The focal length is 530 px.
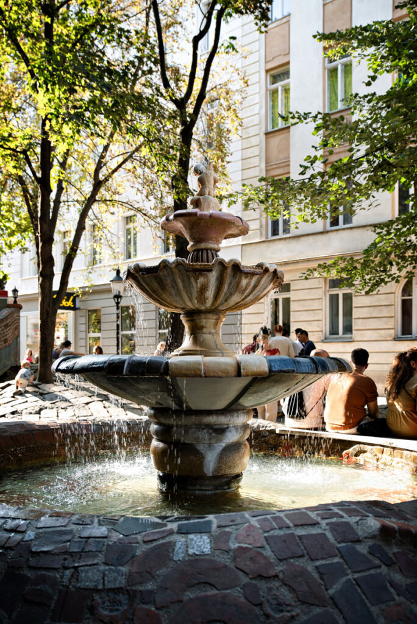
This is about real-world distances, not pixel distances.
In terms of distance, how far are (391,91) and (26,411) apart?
8.22m

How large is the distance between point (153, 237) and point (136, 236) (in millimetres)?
8321

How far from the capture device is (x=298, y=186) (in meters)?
10.0

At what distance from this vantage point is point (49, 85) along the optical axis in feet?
30.9

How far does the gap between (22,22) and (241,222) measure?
25.9 ft

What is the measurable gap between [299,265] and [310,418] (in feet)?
36.2

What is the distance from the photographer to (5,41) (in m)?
10.7

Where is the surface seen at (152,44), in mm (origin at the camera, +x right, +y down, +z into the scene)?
(-1208, -5788, 11547)

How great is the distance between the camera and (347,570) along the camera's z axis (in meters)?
2.22

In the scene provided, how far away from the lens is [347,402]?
5934 millimetres

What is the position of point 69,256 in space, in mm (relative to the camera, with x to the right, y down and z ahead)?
(-3759, -1495, 14453)

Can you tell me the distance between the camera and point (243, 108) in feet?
63.9

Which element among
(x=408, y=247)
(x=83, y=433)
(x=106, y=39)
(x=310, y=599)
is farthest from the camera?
(x=106, y=39)

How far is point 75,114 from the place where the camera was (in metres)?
9.65

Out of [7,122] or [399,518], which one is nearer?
[399,518]

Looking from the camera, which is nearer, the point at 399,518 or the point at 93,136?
the point at 399,518

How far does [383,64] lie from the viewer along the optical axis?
372 inches

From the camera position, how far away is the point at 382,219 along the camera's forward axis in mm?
15414

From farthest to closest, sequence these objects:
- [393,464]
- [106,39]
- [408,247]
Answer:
[106,39]
[408,247]
[393,464]

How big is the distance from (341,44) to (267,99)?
9.66 metres

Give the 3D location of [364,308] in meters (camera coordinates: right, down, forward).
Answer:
(4.55, -0.10, 15.52)

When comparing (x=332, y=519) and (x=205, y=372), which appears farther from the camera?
(x=205, y=372)

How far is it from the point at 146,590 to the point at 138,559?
14cm
